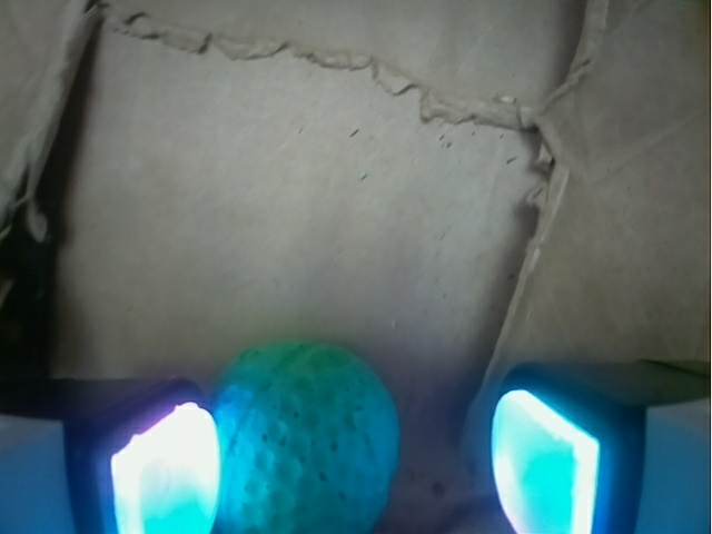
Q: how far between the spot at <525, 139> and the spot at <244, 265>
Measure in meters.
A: It comes to 0.071 m.
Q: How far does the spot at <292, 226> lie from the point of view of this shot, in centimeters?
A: The spot at <292, 226> sits about 8.5 cm away.
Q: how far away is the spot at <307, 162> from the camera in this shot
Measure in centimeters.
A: Looks like 8.4 cm.
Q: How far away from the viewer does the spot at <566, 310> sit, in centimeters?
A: Approximately 8.2 cm.
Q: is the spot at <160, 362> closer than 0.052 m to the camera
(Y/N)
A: N
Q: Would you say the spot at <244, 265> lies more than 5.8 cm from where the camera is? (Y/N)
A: Y
